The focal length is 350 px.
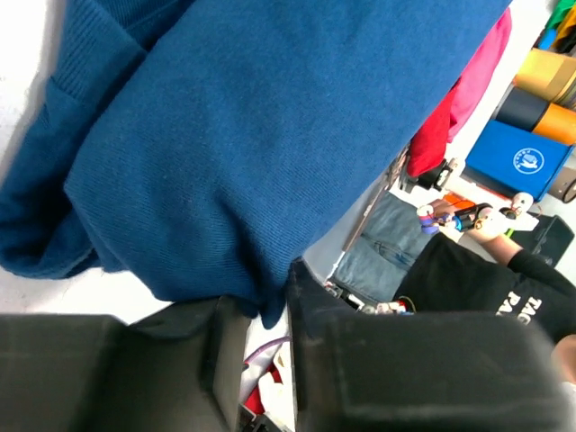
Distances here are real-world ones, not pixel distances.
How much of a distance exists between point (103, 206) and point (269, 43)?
6.1 centimetres

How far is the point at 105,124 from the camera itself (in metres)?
0.09

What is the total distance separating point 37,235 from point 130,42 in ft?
0.21

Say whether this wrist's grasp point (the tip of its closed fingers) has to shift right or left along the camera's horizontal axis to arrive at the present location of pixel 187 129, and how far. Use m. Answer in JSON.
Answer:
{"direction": "left", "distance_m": 0.019}

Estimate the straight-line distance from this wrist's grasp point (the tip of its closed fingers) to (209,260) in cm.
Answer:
5.6

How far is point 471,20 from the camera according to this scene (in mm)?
122

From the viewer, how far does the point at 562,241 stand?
185.2 centimetres

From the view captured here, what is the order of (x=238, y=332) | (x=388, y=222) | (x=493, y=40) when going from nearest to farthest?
(x=238, y=332) → (x=493, y=40) → (x=388, y=222)

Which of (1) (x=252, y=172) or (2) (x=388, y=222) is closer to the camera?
(1) (x=252, y=172)

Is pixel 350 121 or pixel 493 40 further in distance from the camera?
pixel 493 40

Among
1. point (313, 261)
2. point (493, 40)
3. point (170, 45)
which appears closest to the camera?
point (170, 45)

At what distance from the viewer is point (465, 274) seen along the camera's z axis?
0.96 metres

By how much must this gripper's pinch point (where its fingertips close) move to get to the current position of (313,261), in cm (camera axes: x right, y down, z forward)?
(5.6, 4.9, 40.7)

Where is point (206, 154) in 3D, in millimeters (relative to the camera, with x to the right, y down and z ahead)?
(-19, -17, 91)

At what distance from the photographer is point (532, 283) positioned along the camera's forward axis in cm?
91.9

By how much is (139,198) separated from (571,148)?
8.502ft

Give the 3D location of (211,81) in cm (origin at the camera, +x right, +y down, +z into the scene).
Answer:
(-1.8, -3.6, 9.1)

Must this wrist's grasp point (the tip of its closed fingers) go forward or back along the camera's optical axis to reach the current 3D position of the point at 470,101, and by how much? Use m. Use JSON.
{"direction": "forward", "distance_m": 0.611}

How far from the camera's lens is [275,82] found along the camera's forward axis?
0.312 feet

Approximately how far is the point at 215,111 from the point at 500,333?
80 mm

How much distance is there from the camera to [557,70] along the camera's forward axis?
201.5 centimetres

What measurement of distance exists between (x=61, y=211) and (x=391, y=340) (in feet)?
0.37

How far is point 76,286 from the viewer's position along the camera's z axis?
0.457 feet

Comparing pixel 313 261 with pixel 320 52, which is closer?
pixel 320 52

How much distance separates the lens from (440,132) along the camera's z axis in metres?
0.71

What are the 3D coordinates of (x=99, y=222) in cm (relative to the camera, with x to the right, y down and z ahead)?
(-4.7, 0.1, 9.0)

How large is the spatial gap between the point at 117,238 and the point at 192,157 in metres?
0.03
